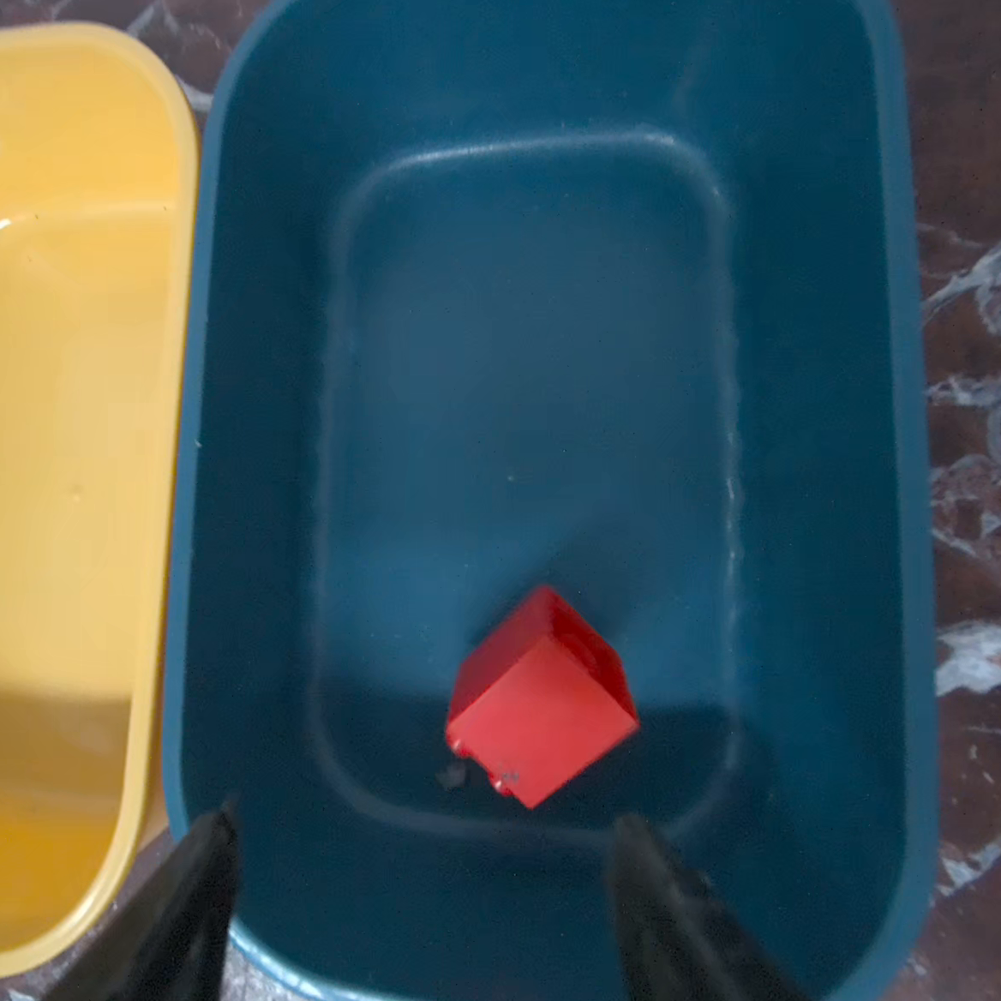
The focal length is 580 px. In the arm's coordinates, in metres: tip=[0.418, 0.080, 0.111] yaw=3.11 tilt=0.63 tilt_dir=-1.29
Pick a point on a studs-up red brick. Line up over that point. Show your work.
Studs-up red brick: at (542, 710)
Where the gripper would land: (456, 749)
Error right in the image ≈ 0.022 m
Error up in the image ≈ 0.010 m
Image right, in the arm's axes = (cos(yaw), sin(yaw)) = (cos(3.11), sin(3.11)) = (-1.000, 0.032)
Image up, in the arm's axes = (-sin(yaw), cos(yaw)) = (-0.032, -1.000)
Move = error right × image right + error up × image up = 0.022 × (-1.000, 0.032) + 0.010 × (-0.032, -1.000) = (-0.022, -0.009) m
Goal = tip + move = (0.418, 0.080) + (-0.022, -0.009) = (0.396, 0.071) m
Length of the move = √((-0.022)² + (-0.009)²) = 0.024 m
Lined up already (within 0.02 m)? 0.024 ≥ 0.02, so no
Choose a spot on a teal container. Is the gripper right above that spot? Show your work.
Teal container: at (554, 350)
Where the gripper would land: (456, 749)
Error right in the image ≈ 0.029 m
Error up in the image ≈ 0.113 m
Image right, in the arm's axes = (cos(yaw), sin(yaw)) = (cos(3.11), sin(3.11)) = (-1.000, 0.032)
Image up, in the arm's axes = (-sin(yaw), cos(yaw)) = (-0.032, -1.000)
Move = error right × image right + error up × image up = 0.029 × (-1.000, 0.032) + 0.113 × (-0.032, -1.000) = (-0.033, -0.112) m
Goal = tip + move = (0.418, 0.080) + (-0.033, -0.112) = (0.385, -0.032) m
Length of the move = √((-0.033)² + (-0.112)²) = 0.117 m
Lined up (within 0.02 m)? 0.117 ≥ 0.02, so no
